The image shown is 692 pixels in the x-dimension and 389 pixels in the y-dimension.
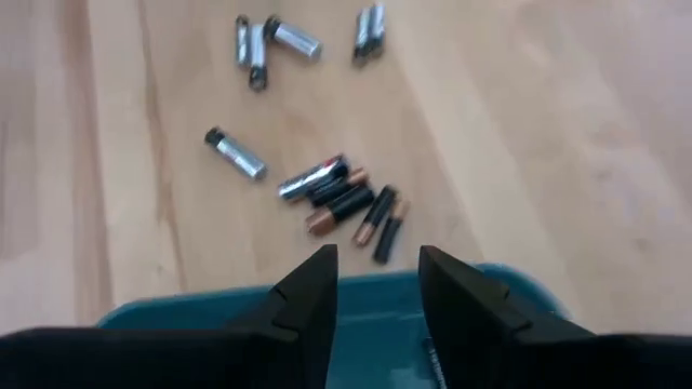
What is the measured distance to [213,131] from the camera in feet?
0.81

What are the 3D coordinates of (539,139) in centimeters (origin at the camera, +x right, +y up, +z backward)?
(13.3, 4.0, -24.3)

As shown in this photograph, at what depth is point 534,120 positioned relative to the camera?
24.8cm

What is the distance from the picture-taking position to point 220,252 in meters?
0.23

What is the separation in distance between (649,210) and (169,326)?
0.29 metres

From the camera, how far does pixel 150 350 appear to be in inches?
1.35

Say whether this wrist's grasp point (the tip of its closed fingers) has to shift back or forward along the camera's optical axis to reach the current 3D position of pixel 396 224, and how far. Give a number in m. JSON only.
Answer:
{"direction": "forward", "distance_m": 0.115}

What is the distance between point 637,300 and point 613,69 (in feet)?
0.55

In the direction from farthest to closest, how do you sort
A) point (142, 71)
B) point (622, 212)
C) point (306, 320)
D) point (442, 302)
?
point (142, 71), point (622, 212), point (442, 302), point (306, 320)

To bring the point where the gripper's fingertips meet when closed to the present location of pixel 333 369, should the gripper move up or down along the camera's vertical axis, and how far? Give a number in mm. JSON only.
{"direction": "down", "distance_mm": 82}

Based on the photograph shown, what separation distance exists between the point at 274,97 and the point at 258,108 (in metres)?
0.01

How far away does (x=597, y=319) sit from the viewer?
0.21 meters

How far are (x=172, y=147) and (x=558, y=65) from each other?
0.29m

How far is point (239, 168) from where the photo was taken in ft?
0.79

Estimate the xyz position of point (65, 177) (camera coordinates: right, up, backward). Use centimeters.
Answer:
(-20.5, 1.4, -25.1)

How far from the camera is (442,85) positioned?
260 millimetres

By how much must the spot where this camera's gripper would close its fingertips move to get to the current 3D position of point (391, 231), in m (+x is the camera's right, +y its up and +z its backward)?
(0.017, -0.004, -0.113)

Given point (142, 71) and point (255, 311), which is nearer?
point (255, 311)

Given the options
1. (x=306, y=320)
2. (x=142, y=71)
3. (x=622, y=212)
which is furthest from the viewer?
(x=142, y=71)

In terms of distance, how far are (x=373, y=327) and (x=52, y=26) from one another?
1.170 feet

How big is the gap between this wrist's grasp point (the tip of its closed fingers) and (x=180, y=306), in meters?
0.09

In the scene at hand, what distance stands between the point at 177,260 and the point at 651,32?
38.5 cm

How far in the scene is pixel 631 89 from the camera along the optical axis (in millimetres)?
252

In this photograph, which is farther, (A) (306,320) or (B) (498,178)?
(B) (498,178)

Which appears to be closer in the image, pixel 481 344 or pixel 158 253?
pixel 481 344

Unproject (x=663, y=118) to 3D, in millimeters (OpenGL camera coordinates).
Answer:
(222, 55, -244)

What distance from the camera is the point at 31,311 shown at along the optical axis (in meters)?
0.22
